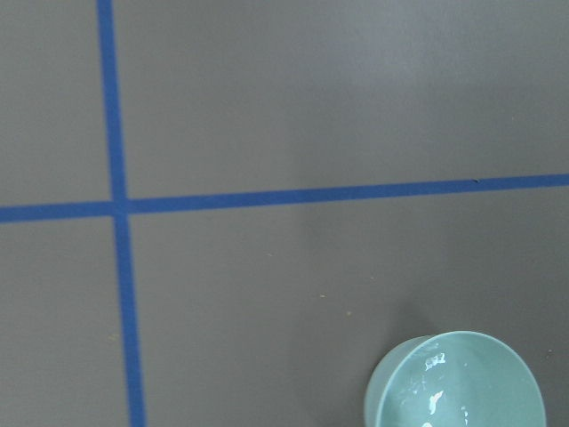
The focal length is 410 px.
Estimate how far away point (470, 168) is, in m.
0.334
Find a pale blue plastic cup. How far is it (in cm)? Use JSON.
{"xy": [457, 378], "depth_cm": 30.9}
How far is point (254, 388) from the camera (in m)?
0.279
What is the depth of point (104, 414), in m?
0.258
